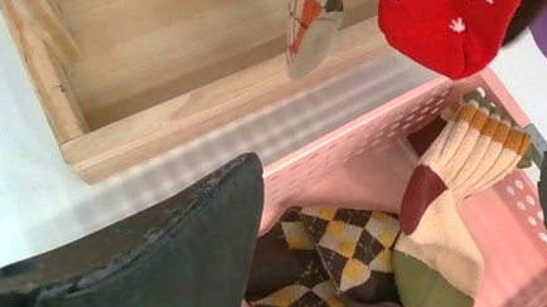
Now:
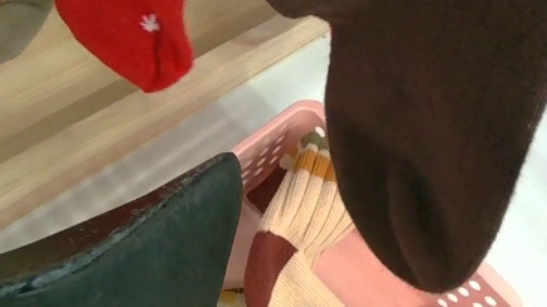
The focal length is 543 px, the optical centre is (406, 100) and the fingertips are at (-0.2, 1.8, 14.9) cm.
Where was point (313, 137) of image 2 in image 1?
[474, 95]
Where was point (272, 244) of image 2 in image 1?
[429, 178]
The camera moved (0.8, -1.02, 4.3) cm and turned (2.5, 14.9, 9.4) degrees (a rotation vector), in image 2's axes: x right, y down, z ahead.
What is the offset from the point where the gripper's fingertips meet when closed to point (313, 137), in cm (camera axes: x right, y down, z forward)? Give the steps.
In image 1: (474, 95)
Lens distortion: small
Corrected for the turn = (474, 95) rotated by (-2.5, -14.9, -9.4) degrees = (333, 119)
Disparity in x = 333 − 313 = 20 px
Pixels from centre = 333 − 406 = -73 px
Depth = (focal length × move right − pixels from centre × move ahead) ÷ disparity = (543 × 0.8 − (-73) × 4.3) ÷ 20 = (434.4 − (-313.9)) ÷ 20 = 748.3 ÷ 20 = 37.4 cm
Right of the camera = (x − centre x) × depth ÷ focal length = (313 − 406) × 37.4 ÷ 543 = -6.4 cm
Down from the camera = (y − centre y) × depth ÷ focal length = (137 − 100) × 37.4 ÷ 543 = 2.5 cm
Offset = (right, down, depth) − fingertips = (-6.4, 2.5, 37.4) − (-0.2, 1.8, 14.9) = (-6.2, 0.7, 22.5) cm
Between the fingers? no
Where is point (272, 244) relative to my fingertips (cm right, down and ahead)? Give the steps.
In image 1: (429, 178)
Lens distortion: small
Corrected for the turn = (429, 178) rotated by (-2.5, -14.9, -9.4) degrees = (301, 211)
Disparity in y = 211 − 244 = -33 px
Pixels from centre = 211 − 100 = 111 px
Depth = (focal length × move down − pixels from centre × move ahead) ÷ disparity = (543 × (-1.02) − 111 × 4.3) ÷ (-33) = (-553.86 − 477.3) ÷ (-33) = -1031.16 ÷ (-33) = 31.2 cm
Right of the camera = (x − centre x) × depth ÷ focal length = (272 − 406) × 31.2 ÷ 543 = -7.7 cm
Down from the camera = (y − centre y) × depth ÷ focal length = (244 − 100) × 31.2 ÷ 543 = 8.3 cm
Offset = (right, down, depth) − fingertips = (-7.7, 8.3, 31.2) − (-0.2, 1.8, 14.9) = (-7.5, 6.5, 16.3) cm
Between the fingers? no
